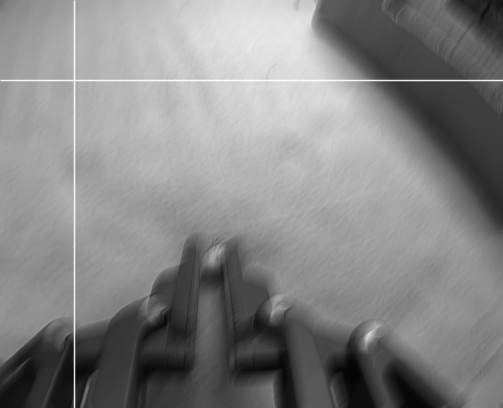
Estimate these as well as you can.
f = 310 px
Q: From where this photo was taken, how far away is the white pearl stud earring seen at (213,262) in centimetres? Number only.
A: 12.3
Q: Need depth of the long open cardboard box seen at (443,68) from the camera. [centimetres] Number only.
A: 16.6
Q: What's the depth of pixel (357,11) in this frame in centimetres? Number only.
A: 19.5
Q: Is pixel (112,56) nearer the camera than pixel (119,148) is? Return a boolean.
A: false
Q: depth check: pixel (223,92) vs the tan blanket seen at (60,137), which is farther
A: pixel (223,92)
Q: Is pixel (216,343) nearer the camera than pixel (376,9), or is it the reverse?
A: pixel (216,343)
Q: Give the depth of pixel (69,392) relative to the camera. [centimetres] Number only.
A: 5.4
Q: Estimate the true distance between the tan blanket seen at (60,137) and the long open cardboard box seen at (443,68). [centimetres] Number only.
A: 24.3
